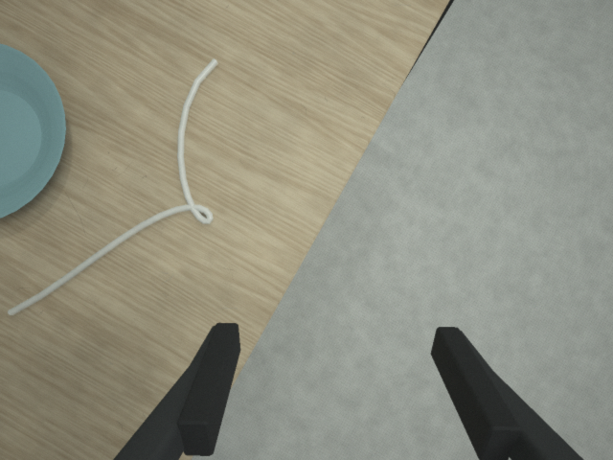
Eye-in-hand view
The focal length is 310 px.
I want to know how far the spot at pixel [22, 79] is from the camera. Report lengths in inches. Roughly 11.5 inches.
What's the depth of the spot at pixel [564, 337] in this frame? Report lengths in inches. Around 45.0 inches.
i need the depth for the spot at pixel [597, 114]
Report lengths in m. It's roughly 1.191 metres from the lens.
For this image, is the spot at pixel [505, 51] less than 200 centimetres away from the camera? yep
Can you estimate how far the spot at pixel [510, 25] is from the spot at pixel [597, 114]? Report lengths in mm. 472 millimetres or so.
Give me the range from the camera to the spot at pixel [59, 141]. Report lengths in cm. Roughly 28.0 centimetres.
